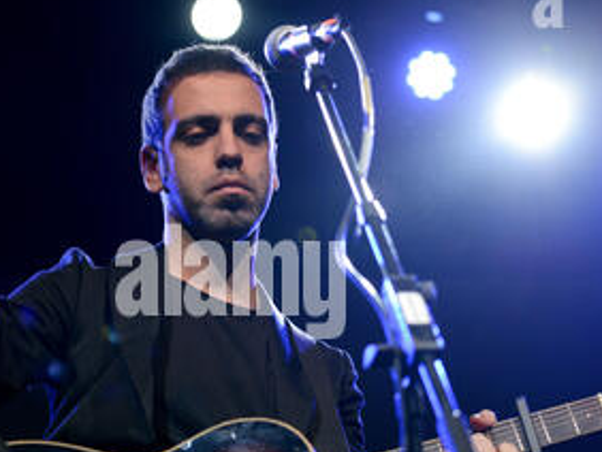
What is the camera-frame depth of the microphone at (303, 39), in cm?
182.4
